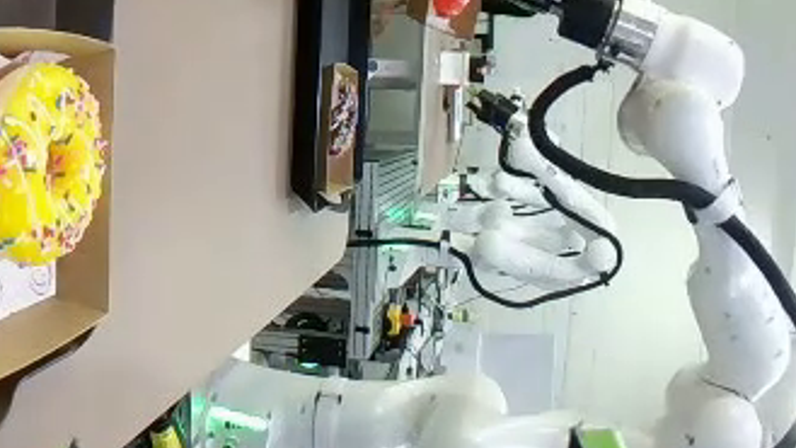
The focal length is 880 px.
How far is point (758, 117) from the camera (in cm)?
443.4
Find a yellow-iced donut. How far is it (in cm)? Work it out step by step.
Location: (39, 148)
Opposite edges: (37, 64), (37, 262)
Span in pixels = 262 − 64 = 198 px
Physical span ≈ 8.9 cm
Distance = focal length × physical span ÷ span in pixels = 880 × 8.9 ÷ 198 = 39.6 cm
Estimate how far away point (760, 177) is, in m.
4.416
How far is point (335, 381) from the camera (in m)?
1.154
